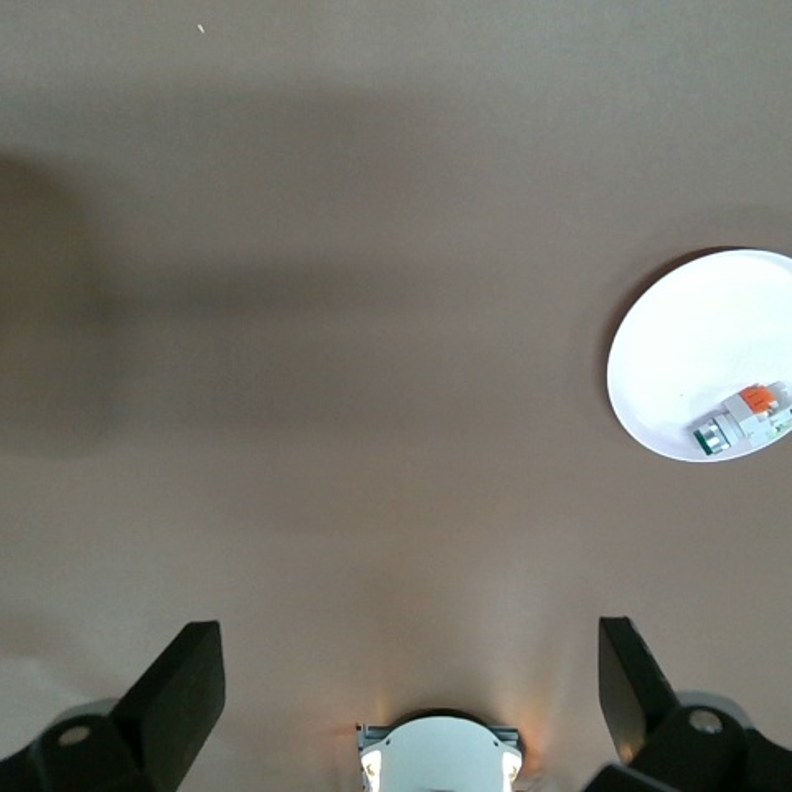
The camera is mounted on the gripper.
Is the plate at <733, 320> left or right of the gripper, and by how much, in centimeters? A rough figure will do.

24 right

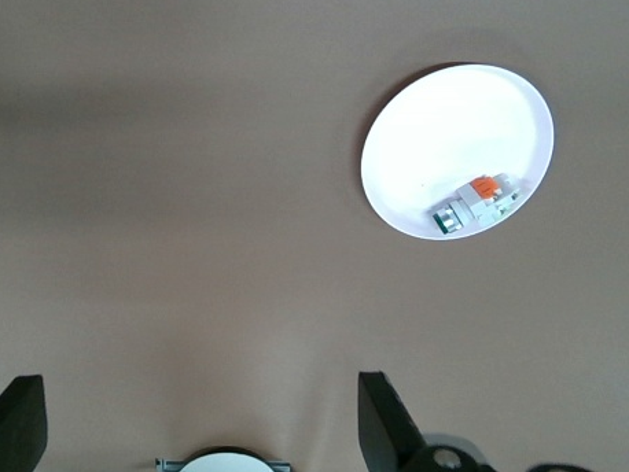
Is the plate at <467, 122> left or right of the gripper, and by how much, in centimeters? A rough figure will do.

24 right

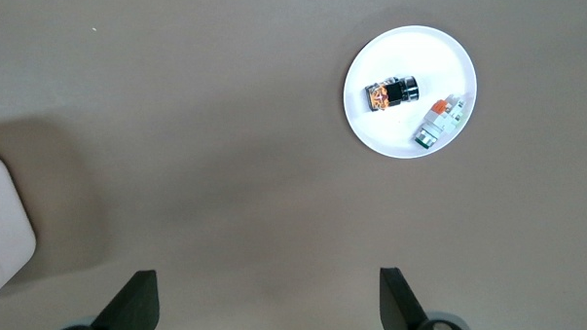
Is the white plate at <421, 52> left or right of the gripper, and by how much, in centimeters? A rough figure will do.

19 right

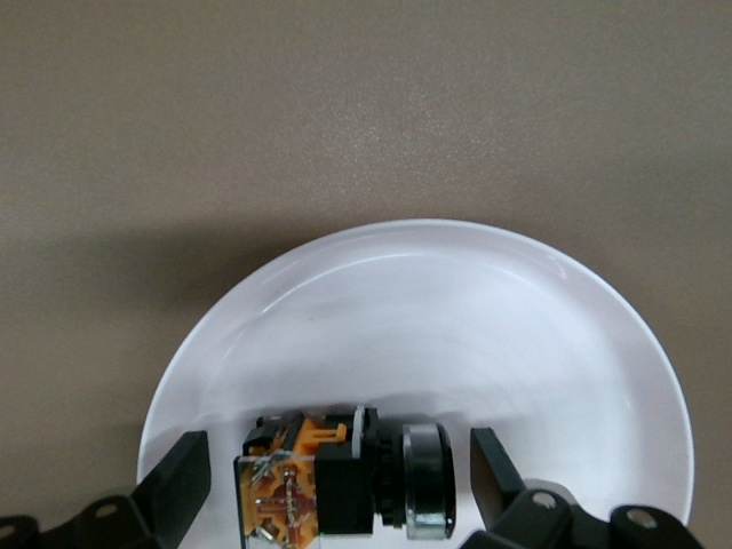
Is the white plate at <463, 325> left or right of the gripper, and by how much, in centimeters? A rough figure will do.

4 right

